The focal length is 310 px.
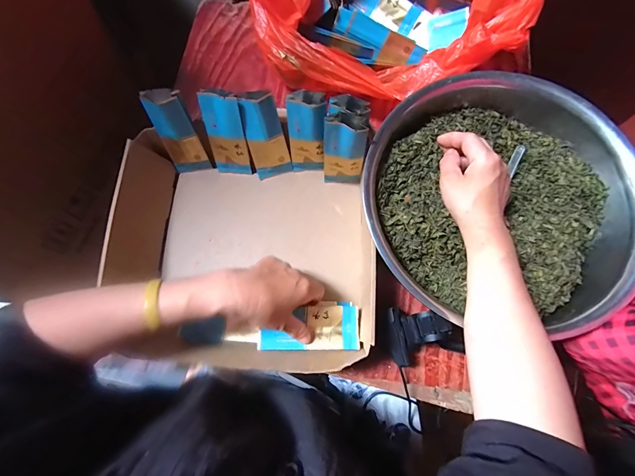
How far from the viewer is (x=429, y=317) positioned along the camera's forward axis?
37.7 centimetres

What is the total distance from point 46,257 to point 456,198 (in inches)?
26.36

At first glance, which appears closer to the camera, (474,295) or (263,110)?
(474,295)

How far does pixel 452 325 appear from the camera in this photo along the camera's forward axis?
1.207 ft

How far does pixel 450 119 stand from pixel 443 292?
23.6 cm

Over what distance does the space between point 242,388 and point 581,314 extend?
433 millimetres

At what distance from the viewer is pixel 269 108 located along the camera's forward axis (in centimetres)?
41.1

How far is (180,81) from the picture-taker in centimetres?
54.4

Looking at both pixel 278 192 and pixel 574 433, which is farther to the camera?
pixel 278 192

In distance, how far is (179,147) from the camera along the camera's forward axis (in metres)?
0.451

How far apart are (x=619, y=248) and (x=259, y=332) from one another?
1.473 ft

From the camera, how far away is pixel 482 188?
336 millimetres

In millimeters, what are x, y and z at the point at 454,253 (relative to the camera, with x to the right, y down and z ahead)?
(164, 18, 375)

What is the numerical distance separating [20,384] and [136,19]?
3.946ft

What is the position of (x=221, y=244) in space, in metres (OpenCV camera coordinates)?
(-0.144, 0.010, 0.463)

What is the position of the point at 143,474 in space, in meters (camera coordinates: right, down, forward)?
(-0.123, 0.167, 0.219)

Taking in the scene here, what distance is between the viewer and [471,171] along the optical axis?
13.61 inches

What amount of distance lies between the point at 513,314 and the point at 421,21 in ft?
1.490

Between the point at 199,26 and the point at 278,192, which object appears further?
the point at 199,26

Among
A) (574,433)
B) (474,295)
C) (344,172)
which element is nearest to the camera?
(574,433)

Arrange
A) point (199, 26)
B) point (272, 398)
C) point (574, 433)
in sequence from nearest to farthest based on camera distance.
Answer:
point (574, 433), point (272, 398), point (199, 26)

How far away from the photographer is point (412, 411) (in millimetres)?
448

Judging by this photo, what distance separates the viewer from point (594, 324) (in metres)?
0.339
